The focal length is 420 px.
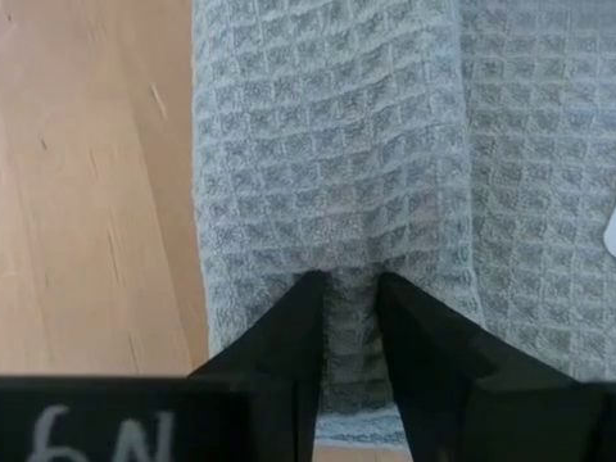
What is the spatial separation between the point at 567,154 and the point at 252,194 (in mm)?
86

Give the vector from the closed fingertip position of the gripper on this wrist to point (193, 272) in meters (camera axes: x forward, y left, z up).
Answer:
(0.015, 0.045, 0.006)

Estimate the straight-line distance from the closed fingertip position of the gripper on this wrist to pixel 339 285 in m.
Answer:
0.006

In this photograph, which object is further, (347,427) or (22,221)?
(22,221)

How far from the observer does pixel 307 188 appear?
0.350 feet

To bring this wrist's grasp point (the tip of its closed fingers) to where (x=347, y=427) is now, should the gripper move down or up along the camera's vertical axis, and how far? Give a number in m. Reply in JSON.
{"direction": "down", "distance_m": 0.032}

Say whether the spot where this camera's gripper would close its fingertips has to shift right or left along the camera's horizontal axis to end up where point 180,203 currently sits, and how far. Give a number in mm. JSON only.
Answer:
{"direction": "left", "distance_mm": 50}

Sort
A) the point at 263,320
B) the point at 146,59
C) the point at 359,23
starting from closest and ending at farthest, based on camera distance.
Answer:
the point at 263,320, the point at 359,23, the point at 146,59

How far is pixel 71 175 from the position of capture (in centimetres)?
13.1

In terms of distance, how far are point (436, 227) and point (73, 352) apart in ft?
0.379

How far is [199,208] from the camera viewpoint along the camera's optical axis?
0.366 feet

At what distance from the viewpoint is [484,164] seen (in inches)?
4.46

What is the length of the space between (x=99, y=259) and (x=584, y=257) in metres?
0.140

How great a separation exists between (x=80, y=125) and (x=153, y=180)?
0.104 ft

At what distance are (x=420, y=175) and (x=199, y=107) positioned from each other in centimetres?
6.3

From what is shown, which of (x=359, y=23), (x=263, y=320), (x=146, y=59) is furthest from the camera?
(x=146, y=59)

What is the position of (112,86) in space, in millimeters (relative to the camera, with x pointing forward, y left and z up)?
(130, 62, 46)

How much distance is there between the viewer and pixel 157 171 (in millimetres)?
127

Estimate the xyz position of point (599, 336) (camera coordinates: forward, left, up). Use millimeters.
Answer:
(105, -75, -27)

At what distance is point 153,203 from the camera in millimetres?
127

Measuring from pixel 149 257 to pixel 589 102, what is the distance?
0.133 meters

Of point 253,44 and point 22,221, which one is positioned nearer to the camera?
point 253,44

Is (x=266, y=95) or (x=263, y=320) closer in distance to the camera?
(x=263, y=320)

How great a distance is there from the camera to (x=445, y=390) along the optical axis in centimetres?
6.5

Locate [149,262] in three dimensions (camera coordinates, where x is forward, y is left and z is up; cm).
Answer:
(12.6, 4.8, -1.0)

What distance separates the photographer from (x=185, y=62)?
0.415ft

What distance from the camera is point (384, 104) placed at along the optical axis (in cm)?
10.3
